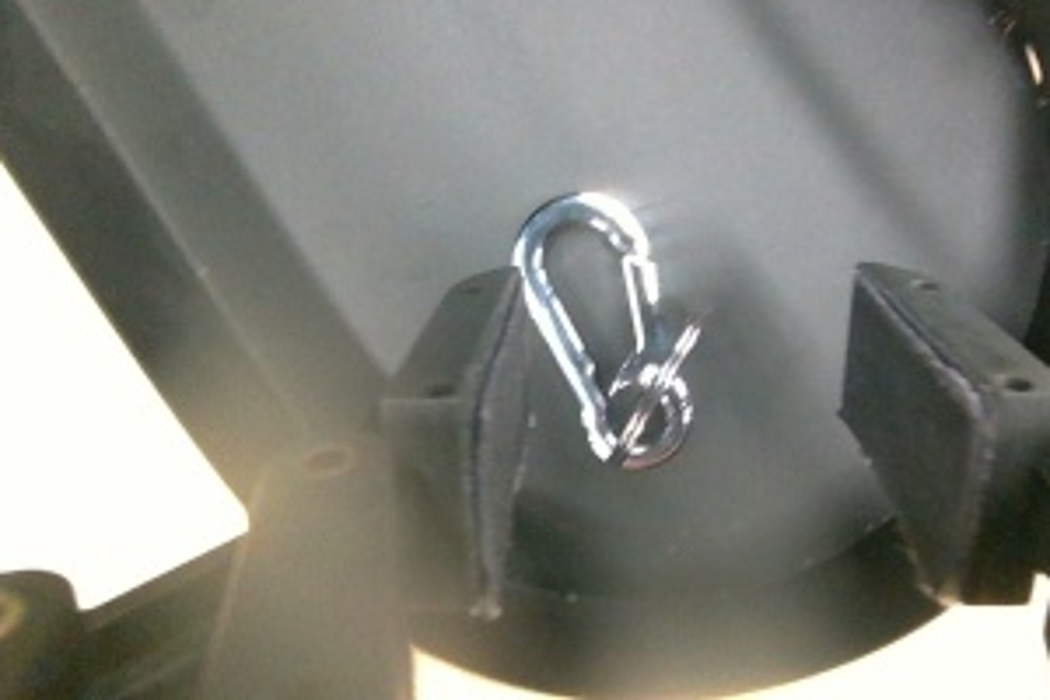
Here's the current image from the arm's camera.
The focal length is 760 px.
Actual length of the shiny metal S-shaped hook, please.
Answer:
0.050 m
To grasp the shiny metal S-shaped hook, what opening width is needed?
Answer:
0.021 m
